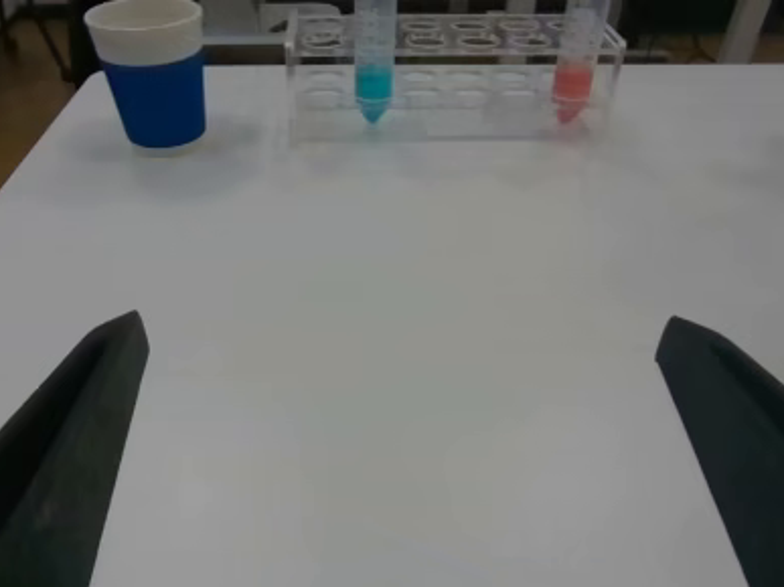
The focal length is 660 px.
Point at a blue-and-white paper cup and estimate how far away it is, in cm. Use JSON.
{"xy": [144, 31], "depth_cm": 41.1}
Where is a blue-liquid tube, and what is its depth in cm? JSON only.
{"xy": [373, 98], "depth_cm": 47.5}
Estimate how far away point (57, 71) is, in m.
2.60
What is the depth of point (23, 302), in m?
0.35
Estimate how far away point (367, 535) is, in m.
0.25
